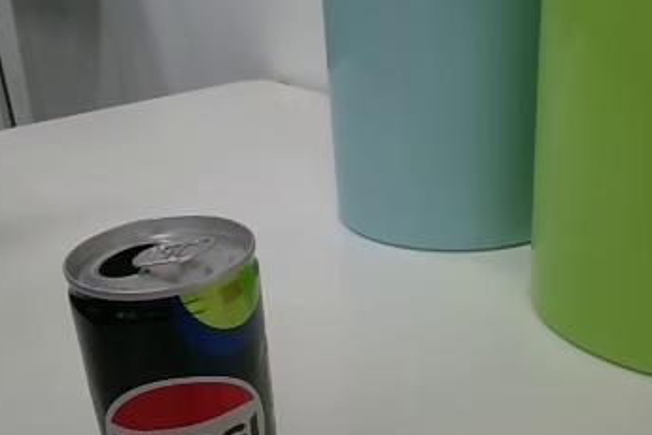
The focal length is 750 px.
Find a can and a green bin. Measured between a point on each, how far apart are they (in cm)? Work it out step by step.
Can: pixel (172, 343), depth ≈ 18.3 cm
Green bin: pixel (607, 167), depth ≈ 28.0 cm
Gap in the image plane ≈ 17.0 cm
Depth gap = 28.0 - 18.3 = 9.7 cm
Total distance = sqrt(gap in the image plane^2 + depth gap^2) = sqrt(17.0^2 + 9.7^2) = 19.6 cm
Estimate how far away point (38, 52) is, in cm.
231.8
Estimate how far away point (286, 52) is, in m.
0.936
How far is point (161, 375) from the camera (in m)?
0.187
